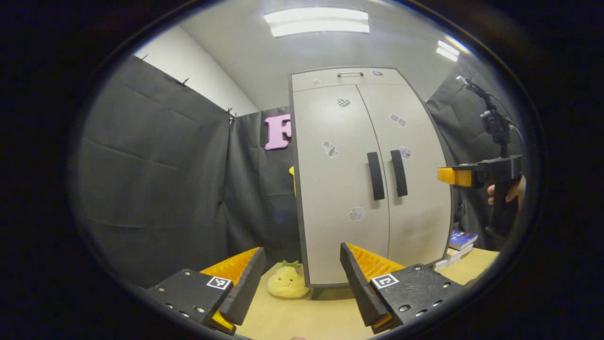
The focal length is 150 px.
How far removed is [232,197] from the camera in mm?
1012

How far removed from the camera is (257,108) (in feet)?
8.661

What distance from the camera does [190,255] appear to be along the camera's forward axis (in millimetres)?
553

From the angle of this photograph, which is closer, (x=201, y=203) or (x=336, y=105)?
(x=336, y=105)

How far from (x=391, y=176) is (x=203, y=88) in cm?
190.1

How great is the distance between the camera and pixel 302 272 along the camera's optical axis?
492mm

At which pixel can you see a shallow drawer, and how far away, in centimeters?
[346,77], 49.3 centimeters

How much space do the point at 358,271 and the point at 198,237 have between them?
93.4 cm

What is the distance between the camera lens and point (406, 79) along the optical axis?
41.9 cm

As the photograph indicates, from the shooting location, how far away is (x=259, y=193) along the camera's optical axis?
1039 millimetres

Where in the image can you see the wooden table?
(306,316)

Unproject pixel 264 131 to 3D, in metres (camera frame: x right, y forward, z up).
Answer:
(-0.301, 1.170, 0.387)

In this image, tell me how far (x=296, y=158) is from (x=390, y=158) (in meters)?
0.291

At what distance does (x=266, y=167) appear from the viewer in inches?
42.66

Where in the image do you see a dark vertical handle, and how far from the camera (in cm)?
[376,175], 36.8 cm

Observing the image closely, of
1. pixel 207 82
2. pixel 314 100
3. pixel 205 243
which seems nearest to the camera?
pixel 314 100

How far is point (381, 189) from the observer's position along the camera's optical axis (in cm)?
35.9

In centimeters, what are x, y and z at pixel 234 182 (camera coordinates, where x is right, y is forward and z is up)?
(-49.1, 104.6, -7.9)

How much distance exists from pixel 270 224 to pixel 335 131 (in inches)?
33.12

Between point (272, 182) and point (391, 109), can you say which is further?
point (272, 182)

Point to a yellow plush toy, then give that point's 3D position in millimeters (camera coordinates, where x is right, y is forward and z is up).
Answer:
(288, 280), at (-50, 452, -485)
